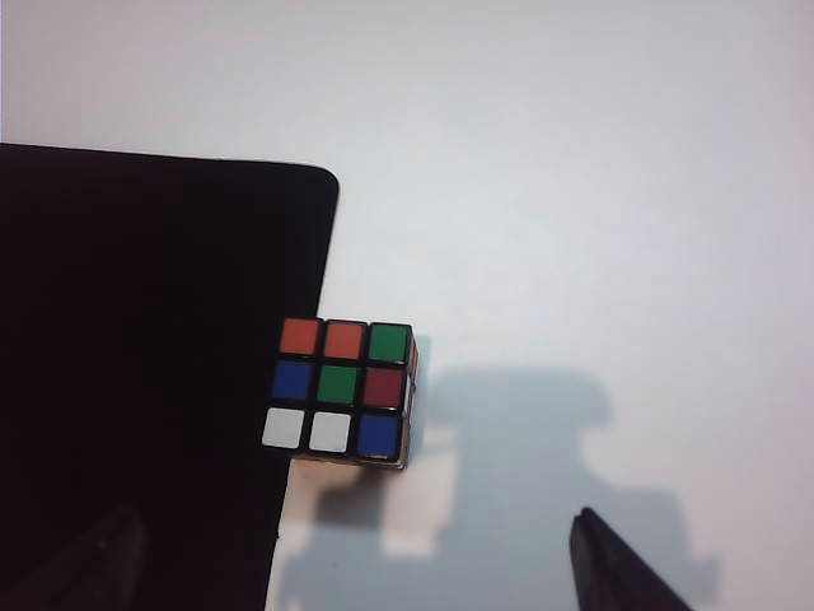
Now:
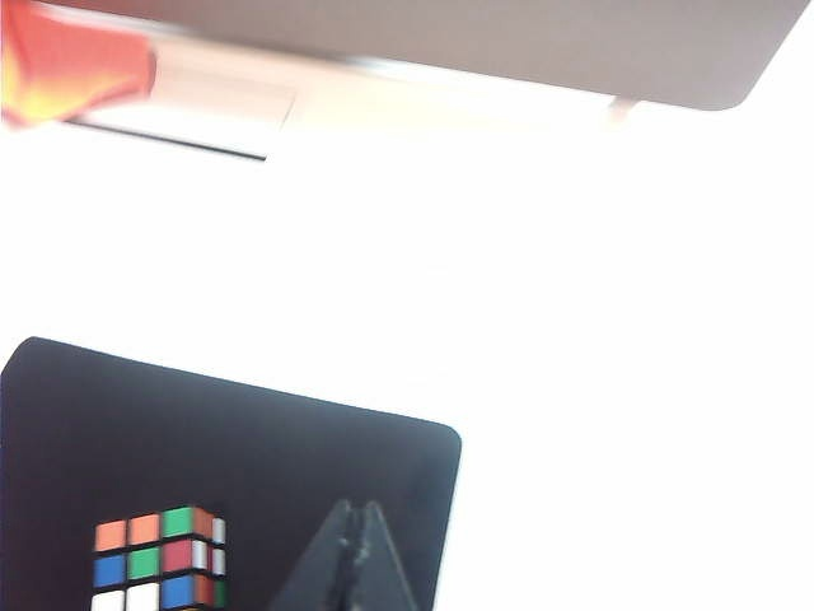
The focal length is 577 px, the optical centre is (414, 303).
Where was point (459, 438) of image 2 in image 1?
[337, 182]
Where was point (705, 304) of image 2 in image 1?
out of view
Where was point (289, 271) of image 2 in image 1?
[108, 18]
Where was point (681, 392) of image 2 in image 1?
[611, 99]
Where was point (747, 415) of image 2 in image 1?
[695, 115]
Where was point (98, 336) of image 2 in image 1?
out of view
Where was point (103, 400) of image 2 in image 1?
out of view
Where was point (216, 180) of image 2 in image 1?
out of view
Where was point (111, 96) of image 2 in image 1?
out of view
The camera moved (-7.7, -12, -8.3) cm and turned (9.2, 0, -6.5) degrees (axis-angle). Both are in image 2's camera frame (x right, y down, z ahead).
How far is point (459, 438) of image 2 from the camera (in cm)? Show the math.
Match in image 1: (337, 182)
Lens distortion: small
With the camera's turn undone = (337, 182) rotated by (-9.2, 0, 6.5) degrees = (347, 268)
Parallax in y = 268 - 438 = -170 px
Pixels from centre = 268 - 303 = -35 px
Depth = (focal length * move down - pixels from centre * move ahead) / parallax = (577 * (-12) - (-35) * (-8.3)) / (-170) = (-6924 - 290.5) / (-170) = -7214.5 / (-170) = 42.4 cm
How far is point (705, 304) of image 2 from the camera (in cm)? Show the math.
Match in image 1: out of view, so can't triangulate
Depth ≈ 48.2 cm
